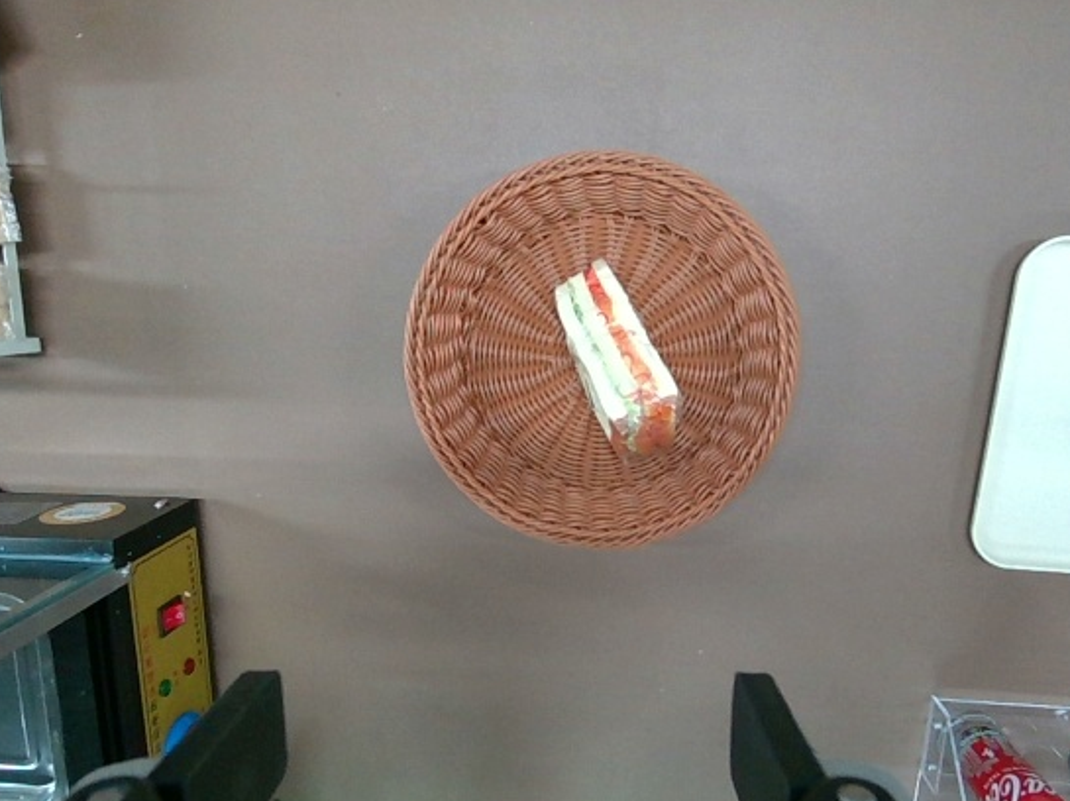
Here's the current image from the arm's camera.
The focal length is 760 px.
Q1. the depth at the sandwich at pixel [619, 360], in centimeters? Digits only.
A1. 50.9

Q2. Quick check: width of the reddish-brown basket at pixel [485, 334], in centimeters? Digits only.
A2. 29.0

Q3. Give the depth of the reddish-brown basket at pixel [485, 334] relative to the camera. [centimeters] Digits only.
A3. 61.0

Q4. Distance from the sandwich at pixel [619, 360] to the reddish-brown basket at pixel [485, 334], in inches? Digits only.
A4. 5.7

